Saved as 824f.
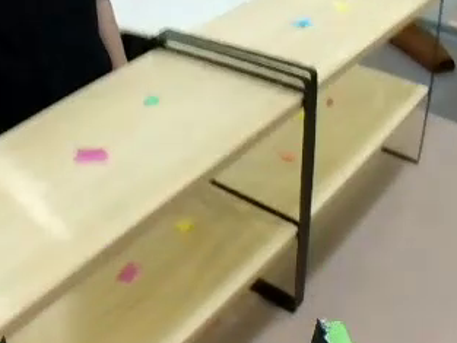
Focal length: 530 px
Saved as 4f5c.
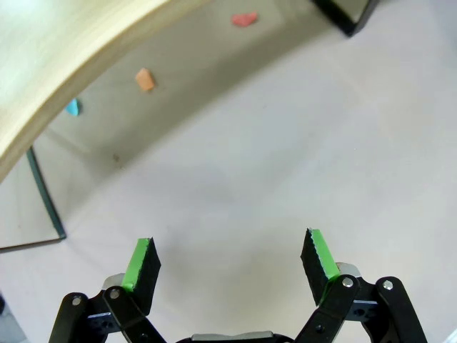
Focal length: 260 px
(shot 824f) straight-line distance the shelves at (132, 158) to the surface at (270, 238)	23.4 centimeters.
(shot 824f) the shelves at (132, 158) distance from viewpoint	42.3 centimeters.
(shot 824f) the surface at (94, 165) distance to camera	41.8 centimeters.
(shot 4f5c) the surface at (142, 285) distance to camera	10.8 centimeters.
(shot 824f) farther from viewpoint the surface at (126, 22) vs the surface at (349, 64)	The surface at (126, 22).
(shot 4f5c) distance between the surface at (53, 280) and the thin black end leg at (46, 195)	10.7 centimeters.
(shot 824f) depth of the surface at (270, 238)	60.0 centimeters.
